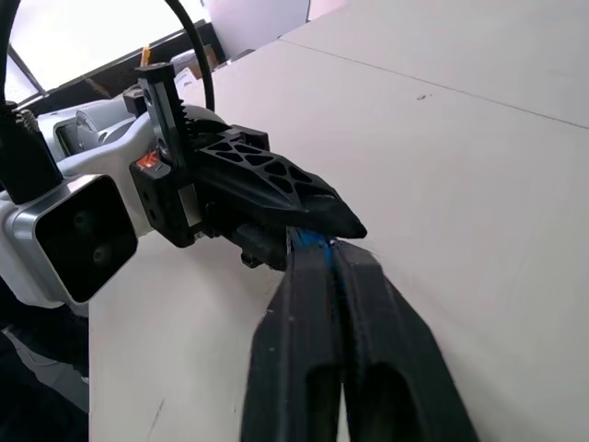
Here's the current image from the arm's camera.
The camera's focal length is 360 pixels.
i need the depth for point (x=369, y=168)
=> 30.3 centimeters.
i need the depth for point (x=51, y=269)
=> 12.9 centimeters.
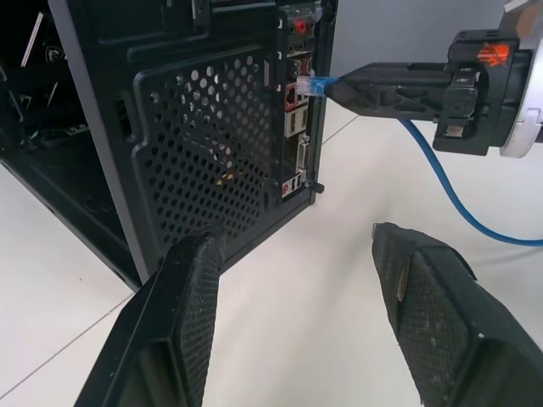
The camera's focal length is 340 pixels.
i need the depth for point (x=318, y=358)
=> 21.2 centimeters.
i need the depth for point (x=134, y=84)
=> 15.3 centimeters.
